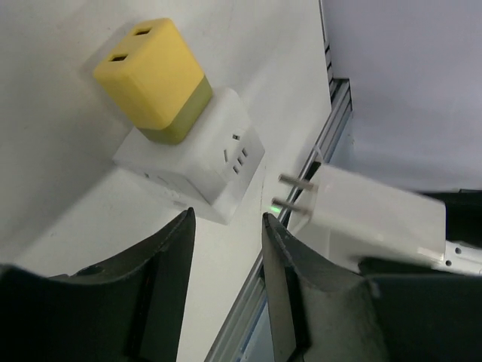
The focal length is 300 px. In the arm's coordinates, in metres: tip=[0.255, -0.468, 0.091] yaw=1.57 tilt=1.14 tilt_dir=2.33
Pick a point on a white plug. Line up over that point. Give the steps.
White plug: at (205, 173)
Where the gripper would land: (228, 218)
Gap right in the image ≈ -0.001 m
Gap up in the image ≈ 0.021 m
Image right, in the arm's axes = (cos(yaw), sin(yaw)) = (cos(1.57), sin(1.57)) = (0.001, 1.000)
Image up, in the arm's axes = (-sin(yaw), cos(yaw)) = (-1.000, 0.001)
Move = gap right × image right + gap up × image up = -0.001 × (0.001, 1.000) + 0.021 × (-1.000, 0.001) = (-0.021, -0.001) m
Goal = tip + move = (0.255, -0.468) + (-0.021, -0.001) = (0.234, -0.469) m
Length of the move = √((-0.021)² + (-0.001)²) = 0.021 m
Lined up before moving (within 0.02 m)? 0.021 ≥ 0.02, so no
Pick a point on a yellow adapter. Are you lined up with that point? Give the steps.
Yellow adapter: at (151, 75)
Where the gripper would land: (228, 218)
Gap right in the image ≈ -0.027 m
Gap up in the image ≈ 0.067 m
Image right, in the arm's axes = (cos(yaw), sin(yaw)) = (cos(1.57), sin(1.57)) = (0.001, 1.000)
Image up, in the arm's axes = (-sin(yaw), cos(yaw)) = (-1.000, 0.001)
Move = gap right × image right + gap up × image up = -0.027 × (0.001, 1.000) + 0.067 × (-1.000, 0.001) = (-0.067, -0.027) m
Goal = tip + move = (0.255, -0.468) + (-0.067, -0.027) = (0.188, -0.495) m
Length of the move = √((-0.067)² + (-0.027)²) = 0.072 m
Lined up (within 0.02 m)? 0.072 ≥ 0.02, so no
